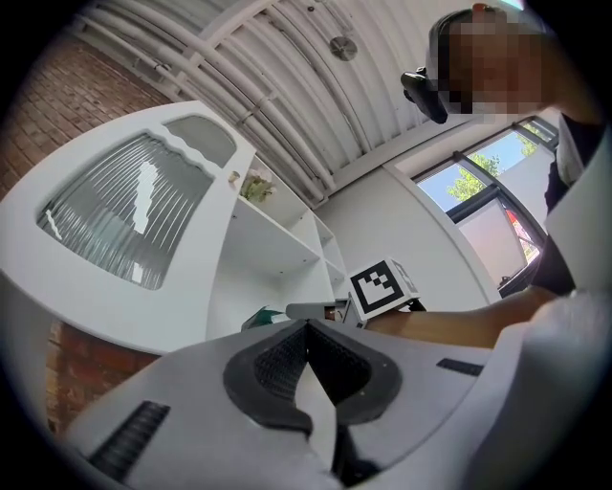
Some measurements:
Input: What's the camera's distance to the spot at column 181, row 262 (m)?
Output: 0.145 metres
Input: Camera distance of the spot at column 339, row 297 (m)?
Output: 0.790 metres
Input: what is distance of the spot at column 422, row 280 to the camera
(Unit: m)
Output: 0.845 metres
